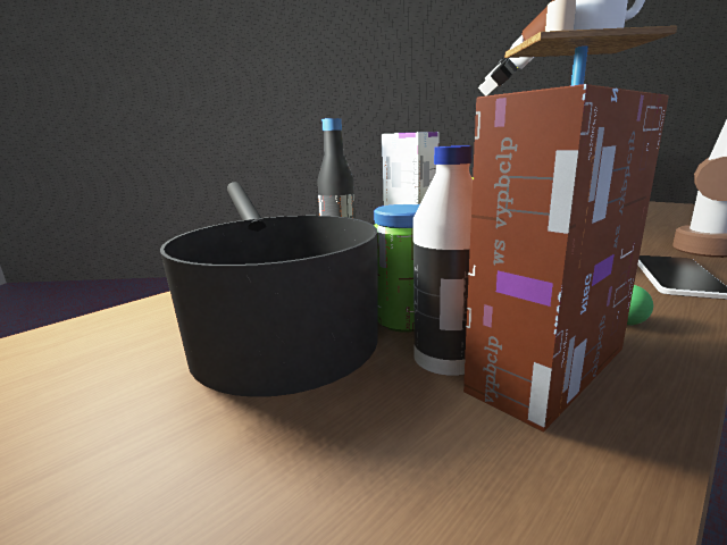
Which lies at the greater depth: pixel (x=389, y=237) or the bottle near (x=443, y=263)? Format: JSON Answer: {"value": "pixel (x=389, y=237)"}
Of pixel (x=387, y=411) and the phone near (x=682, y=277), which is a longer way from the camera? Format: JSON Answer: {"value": "phone near (x=682, y=277)"}
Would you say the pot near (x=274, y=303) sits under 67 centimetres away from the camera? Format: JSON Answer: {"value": true}
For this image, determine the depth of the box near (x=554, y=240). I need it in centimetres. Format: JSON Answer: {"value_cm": 24}
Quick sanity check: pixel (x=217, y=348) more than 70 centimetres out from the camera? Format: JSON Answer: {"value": false}
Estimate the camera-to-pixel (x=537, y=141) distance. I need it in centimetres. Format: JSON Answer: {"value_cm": 23}
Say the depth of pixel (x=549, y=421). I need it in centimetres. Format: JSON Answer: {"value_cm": 28}
